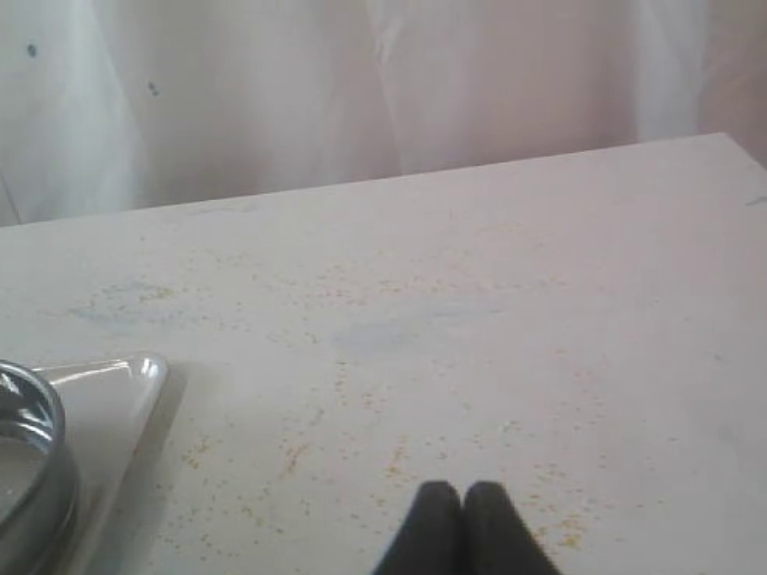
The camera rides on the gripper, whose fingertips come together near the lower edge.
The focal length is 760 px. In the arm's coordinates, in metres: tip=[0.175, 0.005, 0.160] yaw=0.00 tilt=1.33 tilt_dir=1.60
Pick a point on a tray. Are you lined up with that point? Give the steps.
Tray: at (127, 388)
Going straight down, the gripper lands: below the picture
Offset right in the picture ≈ -0.205 m
Offset up in the picture ≈ 0.282 m
Picture right, in the arm's axes = (cos(yaw), sin(yaw)) = (cos(0.00), sin(0.00)) = (1.000, 0.000)
Picture up, in the arm's axes = (-sin(yaw), cos(yaw)) = (0.000, 1.000)
Move = offset right × picture right + offset up × picture up = -0.205 × (1.000, 0.000) + 0.282 × (0.000, 1.000) = (-0.205, 0.282) m
New position = tip + move = (0.175, 0.005) + (-0.205, 0.282) = (-0.030, 0.287) m
Distance to move = √((-0.205)² + 0.282²) = 0.349 m
Lined up (within 0.02 m)? 0.349 ≥ 0.02, so no
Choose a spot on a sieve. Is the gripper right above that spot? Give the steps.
Sieve: at (6, 465)
Going straight down, the gripper lands: below the picture
Offset right in the picture ≈ -0.244 m
Offset up in the picture ≈ 0.215 m
Picture right, in the arm's axes = (cos(yaw), sin(yaw)) = (cos(0.00), sin(0.00)) = (1.000, 0.000)
Picture up, in the arm's axes = (-sin(yaw), cos(yaw)) = (0.000, 1.000)
Move = offset right × picture right + offset up × picture up = -0.244 × (1.000, 0.000) + 0.215 × (0.000, 1.000) = (-0.244, 0.215) m
New position = tip + move = (0.175, 0.005) + (-0.244, 0.215) = (-0.069, 0.220) m
Distance to move = √((-0.244)² + 0.215²) = 0.325 m
Lined up (within 0.02 m)? 0.325 ≥ 0.02, so no
